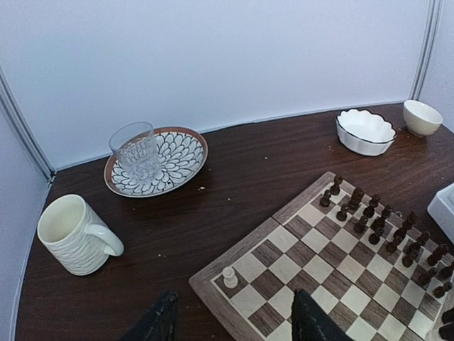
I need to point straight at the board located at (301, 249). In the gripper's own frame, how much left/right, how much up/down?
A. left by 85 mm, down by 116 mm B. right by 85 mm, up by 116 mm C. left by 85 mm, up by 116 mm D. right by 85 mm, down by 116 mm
D
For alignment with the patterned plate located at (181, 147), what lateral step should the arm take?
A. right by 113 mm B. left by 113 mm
B
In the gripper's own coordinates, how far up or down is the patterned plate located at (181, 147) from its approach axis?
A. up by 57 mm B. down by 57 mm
B
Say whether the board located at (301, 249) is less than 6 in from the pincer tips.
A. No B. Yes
A
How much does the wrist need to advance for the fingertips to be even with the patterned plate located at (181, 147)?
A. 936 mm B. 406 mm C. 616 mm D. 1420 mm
B
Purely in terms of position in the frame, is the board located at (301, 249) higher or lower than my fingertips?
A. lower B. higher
B
